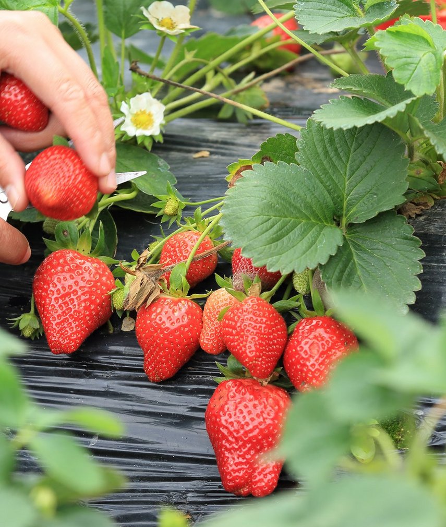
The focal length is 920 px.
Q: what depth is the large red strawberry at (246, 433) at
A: 39.8 cm
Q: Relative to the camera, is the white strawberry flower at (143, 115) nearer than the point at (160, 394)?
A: No
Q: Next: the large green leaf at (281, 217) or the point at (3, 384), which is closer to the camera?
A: The point at (3, 384)
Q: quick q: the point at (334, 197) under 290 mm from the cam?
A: No
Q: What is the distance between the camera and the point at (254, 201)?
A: 41.9 cm
